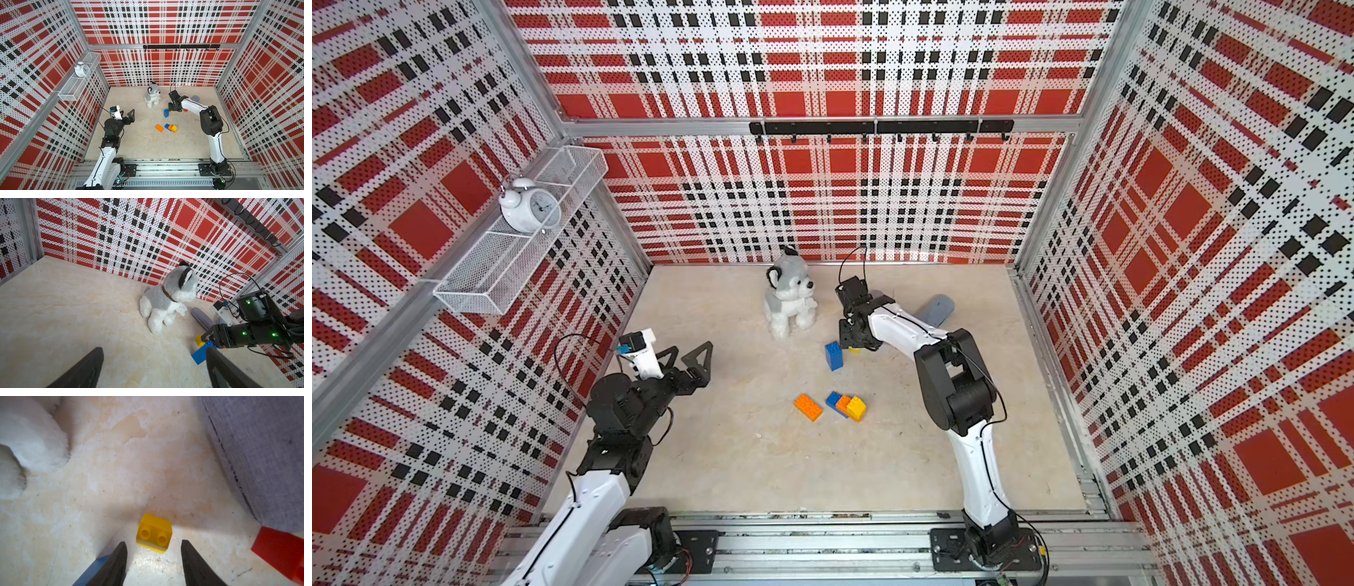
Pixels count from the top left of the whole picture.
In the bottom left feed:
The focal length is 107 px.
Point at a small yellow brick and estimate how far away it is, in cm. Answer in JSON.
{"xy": [154, 534], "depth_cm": 10.1}
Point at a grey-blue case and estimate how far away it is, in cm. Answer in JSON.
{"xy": [257, 453], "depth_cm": 8.4}
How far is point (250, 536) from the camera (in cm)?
11.9
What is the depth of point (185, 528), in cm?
12.6
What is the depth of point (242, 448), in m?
0.086
